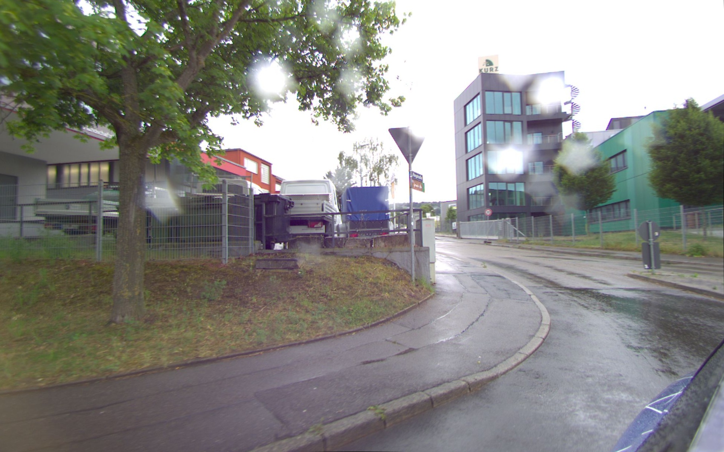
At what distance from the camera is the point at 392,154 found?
4709cm

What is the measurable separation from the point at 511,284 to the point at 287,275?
493cm

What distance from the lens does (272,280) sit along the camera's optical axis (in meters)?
6.42

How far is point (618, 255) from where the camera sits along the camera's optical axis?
17.7 m

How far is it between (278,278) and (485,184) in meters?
47.7

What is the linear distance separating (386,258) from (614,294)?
4.86 metres

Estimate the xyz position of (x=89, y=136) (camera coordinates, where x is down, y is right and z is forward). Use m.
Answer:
(-1.59, -5.19, 7.26)

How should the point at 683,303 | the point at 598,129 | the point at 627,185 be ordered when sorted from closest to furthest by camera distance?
1. the point at 683,303
2. the point at 627,185
3. the point at 598,129

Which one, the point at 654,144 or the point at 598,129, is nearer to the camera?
the point at 654,144

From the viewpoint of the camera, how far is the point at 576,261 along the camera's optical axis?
14384 mm

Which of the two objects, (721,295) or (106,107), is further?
(721,295)

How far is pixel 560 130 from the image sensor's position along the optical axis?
170ft

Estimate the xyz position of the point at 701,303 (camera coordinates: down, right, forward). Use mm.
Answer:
(1473, 6418, 6971)

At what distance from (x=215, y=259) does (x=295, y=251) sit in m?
1.60

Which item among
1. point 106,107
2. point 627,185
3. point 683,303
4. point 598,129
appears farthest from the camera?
point 598,129

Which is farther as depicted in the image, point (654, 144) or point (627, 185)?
point (627, 185)

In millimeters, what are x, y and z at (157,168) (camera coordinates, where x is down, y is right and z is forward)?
(-3462, -13517, 25376)

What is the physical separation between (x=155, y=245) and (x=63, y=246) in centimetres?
165

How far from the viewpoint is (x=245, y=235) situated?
7.76 metres

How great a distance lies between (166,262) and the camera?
698cm

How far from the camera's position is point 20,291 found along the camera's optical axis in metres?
6.02

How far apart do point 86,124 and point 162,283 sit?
340 cm

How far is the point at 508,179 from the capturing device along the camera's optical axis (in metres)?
50.3
